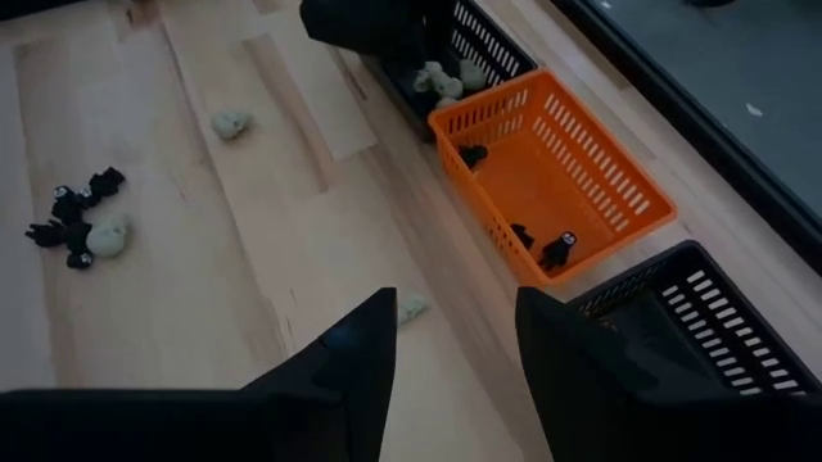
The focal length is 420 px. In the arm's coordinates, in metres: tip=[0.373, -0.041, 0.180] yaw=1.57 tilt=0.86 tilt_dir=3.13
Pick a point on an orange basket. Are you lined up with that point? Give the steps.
Orange basket: at (558, 181)
Spot straight below the gripper: (426, 399)
Error right in the picture ≈ 0.114 m
Error up in the picture ≈ 0.173 m
Picture right, in the arm's axes = (cos(yaw), sin(yaw)) = (cos(1.57), sin(1.57)) = (0.001, 1.000)
Picture up, in the arm's axes = (-sin(yaw), cos(yaw)) = (-1.000, 0.001)
Move = error right · picture right + error up · picture up = 0.114 · (0.001, 1.000) + 0.173 · (-1.000, 0.001) = (-0.173, 0.114) m
Goal = tip + move = (0.373, -0.041) + (-0.173, 0.114) = (0.200, 0.073) m
Distance to move = √((-0.173)² + 0.114²) = 0.207 m
Lined up (within 0.02 m)? 0.207 ≥ 0.02, so no
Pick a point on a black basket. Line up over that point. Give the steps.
Black basket: at (672, 303)
Spot straight below the gripper: (426, 399)
Error right in the picture ≈ 0.177 m
Error up in the picture ≈ 0.063 m
Picture right, in the arm's axes = (cos(yaw), sin(yaw)) = (cos(1.57), sin(1.57)) = (0.001, 1.000)
Picture up, in the arm's axes = (-sin(yaw), cos(yaw)) = (-1.000, 0.001)
Move = error right · picture right + error up · picture up = 0.177 · (0.001, 1.000) + 0.063 · (-1.000, 0.001) = (-0.063, 0.177) m
Goal = tip + move = (0.373, -0.041) + (-0.063, 0.177) = (0.310, 0.136) m
Distance to move = √((-0.063)² + 0.177²) = 0.188 m
Lined up before moving (within 0.02 m)? 0.188 ≥ 0.02, so no
